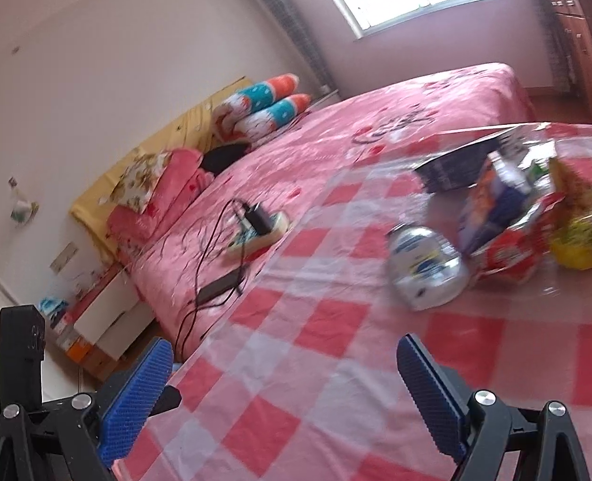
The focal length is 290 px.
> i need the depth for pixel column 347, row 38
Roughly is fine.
2.3 m
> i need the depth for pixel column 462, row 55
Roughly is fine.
1.7 m
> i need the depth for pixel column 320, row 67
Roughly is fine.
2.7 m
